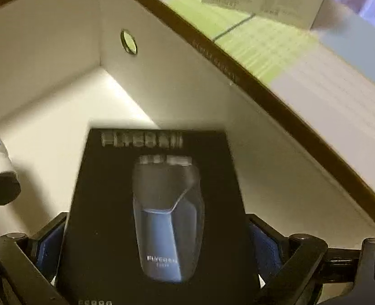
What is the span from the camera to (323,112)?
0.936 ft

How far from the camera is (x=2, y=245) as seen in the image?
0.080 m

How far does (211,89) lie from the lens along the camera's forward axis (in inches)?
6.96

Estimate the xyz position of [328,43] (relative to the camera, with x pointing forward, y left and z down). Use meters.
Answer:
(0.334, -0.155, -0.115)

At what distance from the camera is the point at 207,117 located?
194 millimetres

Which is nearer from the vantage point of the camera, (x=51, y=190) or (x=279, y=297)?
(x=279, y=297)

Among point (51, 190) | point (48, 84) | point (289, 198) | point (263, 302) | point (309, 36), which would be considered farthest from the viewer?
point (309, 36)

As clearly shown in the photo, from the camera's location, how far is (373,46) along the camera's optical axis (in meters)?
0.347

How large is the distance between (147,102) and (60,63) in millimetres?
79

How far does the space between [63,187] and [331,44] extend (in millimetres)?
304

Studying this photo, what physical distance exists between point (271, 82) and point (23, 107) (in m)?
0.214

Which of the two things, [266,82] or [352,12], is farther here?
[352,12]

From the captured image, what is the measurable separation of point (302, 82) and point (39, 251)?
0.271m

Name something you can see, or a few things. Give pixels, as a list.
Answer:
- black shaver carton (158,214)

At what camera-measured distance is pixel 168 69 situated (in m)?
0.199

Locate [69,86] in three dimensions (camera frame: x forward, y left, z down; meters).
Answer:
(0.264, 0.097, -0.054)

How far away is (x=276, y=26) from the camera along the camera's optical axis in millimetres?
334

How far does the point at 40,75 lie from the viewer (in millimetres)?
245
